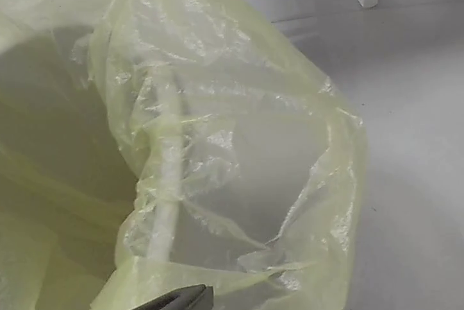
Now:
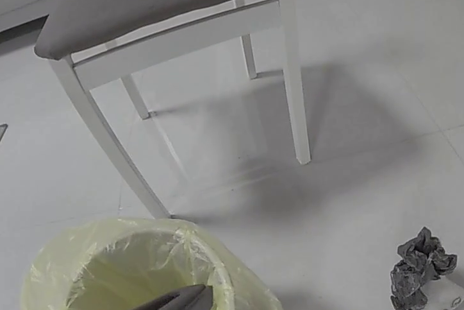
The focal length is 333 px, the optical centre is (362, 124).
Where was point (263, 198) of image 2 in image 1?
[301, 47]
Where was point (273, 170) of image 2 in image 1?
[321, 11]
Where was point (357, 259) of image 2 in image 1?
[443, 155]
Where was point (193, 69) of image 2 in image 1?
out of view
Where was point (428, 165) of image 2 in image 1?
out of view
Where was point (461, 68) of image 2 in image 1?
out of view
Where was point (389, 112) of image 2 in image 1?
out of view
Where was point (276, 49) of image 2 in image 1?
out of view
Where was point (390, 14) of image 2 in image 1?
out of view
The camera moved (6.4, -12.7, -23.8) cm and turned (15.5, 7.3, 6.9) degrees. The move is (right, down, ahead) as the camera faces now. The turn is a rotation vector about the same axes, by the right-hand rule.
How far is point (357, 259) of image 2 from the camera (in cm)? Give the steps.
Match in image 1: (443, 155)
Lens distortion: too large to triangulate
Estimated depth: about 60.2 cm
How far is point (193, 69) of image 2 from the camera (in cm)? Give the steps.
Match in image 1: out of view, so can't triangulate
Estimated depth: about 99.2 cm
